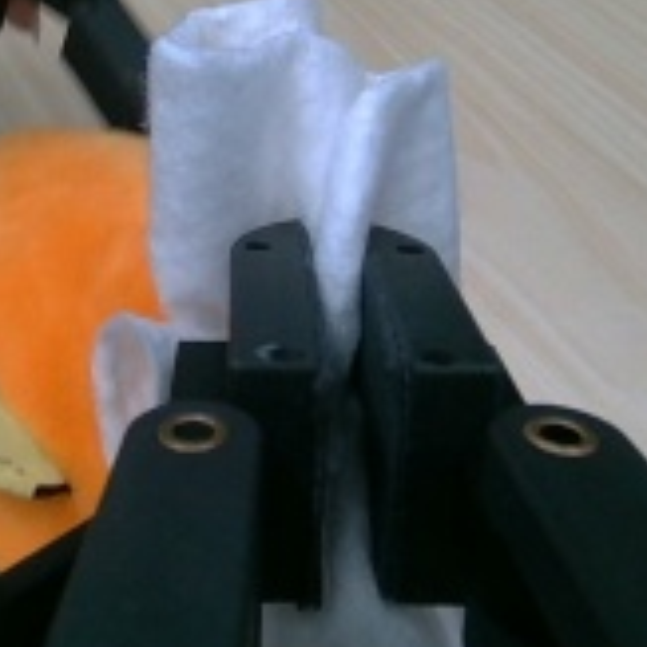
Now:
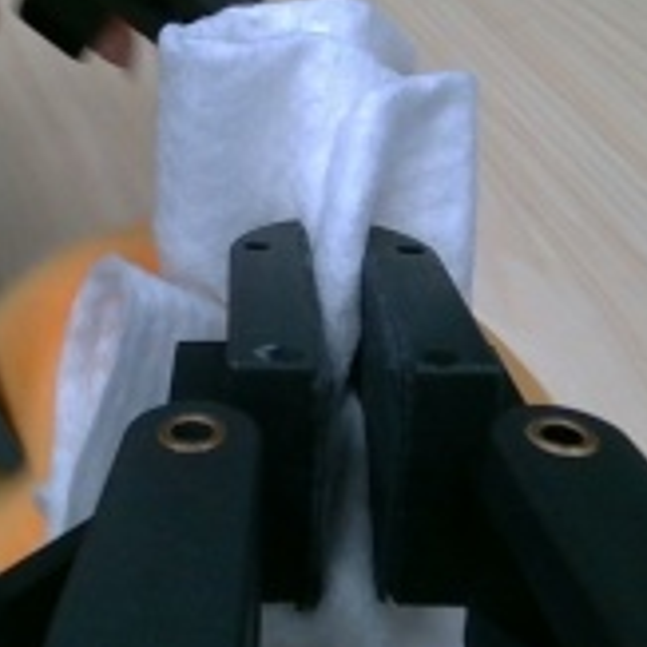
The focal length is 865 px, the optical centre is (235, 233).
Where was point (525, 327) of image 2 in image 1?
[474, 208]
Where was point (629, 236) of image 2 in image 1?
[572, 124]
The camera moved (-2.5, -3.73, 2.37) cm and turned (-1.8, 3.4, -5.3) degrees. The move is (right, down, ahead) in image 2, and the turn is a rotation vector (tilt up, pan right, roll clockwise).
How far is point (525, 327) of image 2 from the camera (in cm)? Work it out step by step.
Same point in image 1: (474, 208)
Lens distortion: small
With the camera's turn undone = (474, 208) rotated by (1.8, -3.4, 5.3) degrees = (422, 201)
Shift in y = 201 − 327 = -126 px
Pixels from centre = 201 − 233 = -32 px
Depth = (focal length × move down − pixels from centre × move ahead) / shift = (865 × (-3.73) − (-32) × 2.37) / (-126) = (-3226.45 − (-75.84)) / (-126) = -3150.61 / (-126) = 25.0 cm
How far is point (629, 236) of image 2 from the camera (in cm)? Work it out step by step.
Same point in image 1: (572, 124)
Lens distortion: small
With the camera's turn undone = (572, 124) rotated by (1.8, -3.4, 5.3) degrees = (525, 128)
Shift in y = 128 − 236 = -108 px
Pixels from centre = 128 − 233 = -105 px
Depth = (focal length × move down − pixels from centre × move ahead) / shift = (865 × (-3.73) − (-105) × 2.37) / (-108) = (-3226.45 − (-248.85)) / (-108) = -2977.6 / (-108) = 27.6 cm
